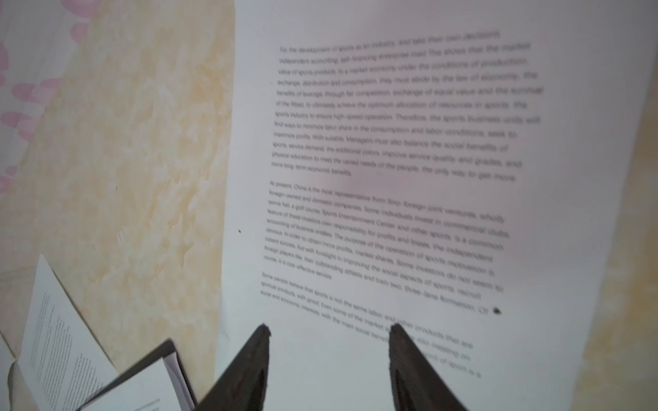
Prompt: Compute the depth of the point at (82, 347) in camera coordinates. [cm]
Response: That's 28.8 cm.

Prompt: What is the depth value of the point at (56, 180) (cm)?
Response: It's about 30.2 cm away.

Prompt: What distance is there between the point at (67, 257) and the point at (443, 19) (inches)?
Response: ~18.1 in

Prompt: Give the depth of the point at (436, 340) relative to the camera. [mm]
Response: About 128 mm.

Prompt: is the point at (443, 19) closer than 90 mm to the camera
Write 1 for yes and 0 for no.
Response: 0

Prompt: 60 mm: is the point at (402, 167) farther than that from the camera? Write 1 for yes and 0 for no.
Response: 1

